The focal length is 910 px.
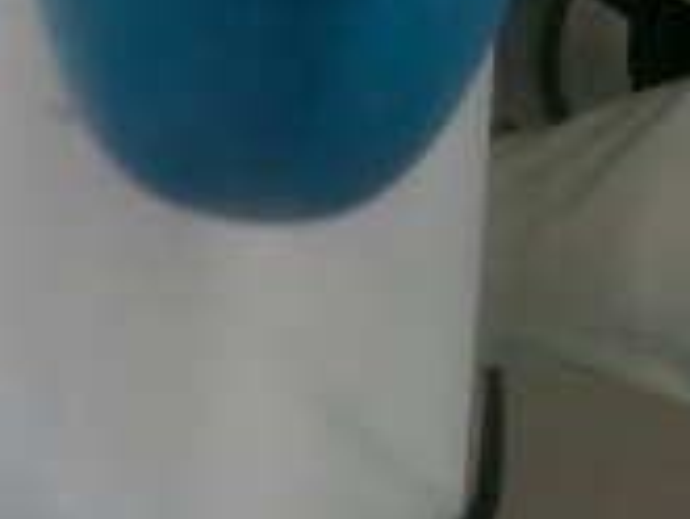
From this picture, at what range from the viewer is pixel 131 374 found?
1.172ft

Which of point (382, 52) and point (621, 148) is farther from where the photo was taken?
point (621, 148)

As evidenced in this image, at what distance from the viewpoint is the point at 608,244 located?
504 mm

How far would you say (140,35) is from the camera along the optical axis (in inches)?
3.07

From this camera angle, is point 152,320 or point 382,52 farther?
point 152,320

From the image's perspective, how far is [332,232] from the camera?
35.5 cm

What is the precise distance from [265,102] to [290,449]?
11.91 inches

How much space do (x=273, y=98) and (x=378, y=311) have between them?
285 mm

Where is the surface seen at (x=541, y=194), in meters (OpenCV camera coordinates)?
(0.104, -0.036, 0.511)

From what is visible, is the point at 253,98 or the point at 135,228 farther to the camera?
the point at 135,228

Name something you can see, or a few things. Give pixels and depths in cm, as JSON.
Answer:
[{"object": "bottle", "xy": [286, 48], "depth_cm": 7.5}]

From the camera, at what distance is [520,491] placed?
1.102m

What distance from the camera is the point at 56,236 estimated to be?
345 mm

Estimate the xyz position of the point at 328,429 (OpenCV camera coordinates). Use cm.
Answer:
(-0.8, 6.7, 36.9)

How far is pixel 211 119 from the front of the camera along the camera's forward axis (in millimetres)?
84

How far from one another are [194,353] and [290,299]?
0.144 ft

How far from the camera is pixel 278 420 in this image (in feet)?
1.202
